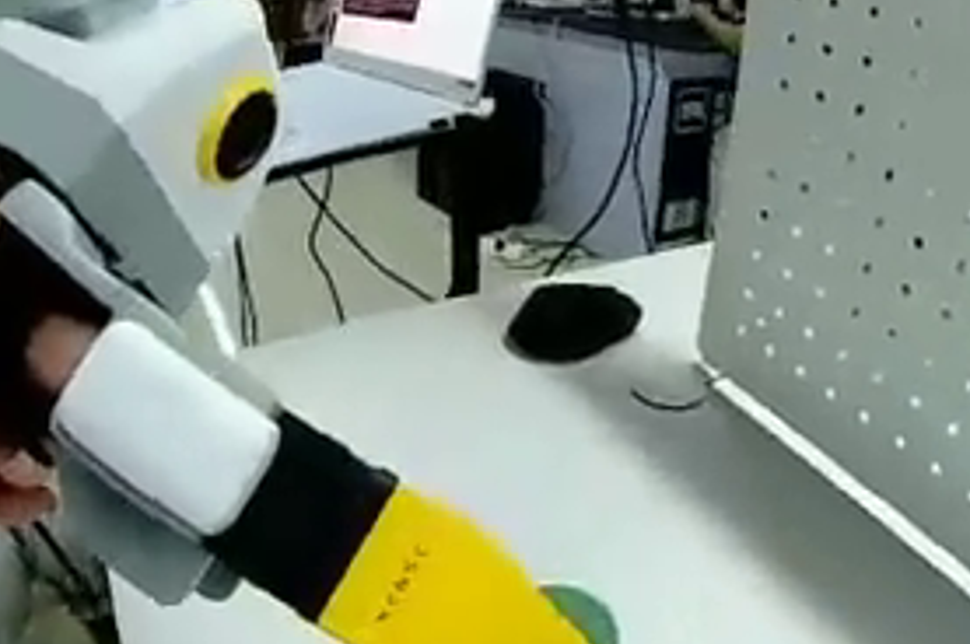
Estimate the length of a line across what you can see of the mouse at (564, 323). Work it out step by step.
Real span: about 9.4 cm
Endpoints: (509, 323), (639, 323)
Span in the image = 639 - 509 = 130 px
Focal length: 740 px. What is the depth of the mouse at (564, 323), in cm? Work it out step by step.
Distance = focal length * real span / span in the image = 740 * 9.4 / 130 = 53.5 cm
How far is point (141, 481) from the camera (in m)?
0.095
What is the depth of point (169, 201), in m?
0.143
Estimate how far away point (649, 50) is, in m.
2.147
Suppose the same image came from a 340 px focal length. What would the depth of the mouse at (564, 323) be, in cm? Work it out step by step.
Distance = focal length * real span / span in the image = 340 * 9.4 / 130 = 24.6 cm
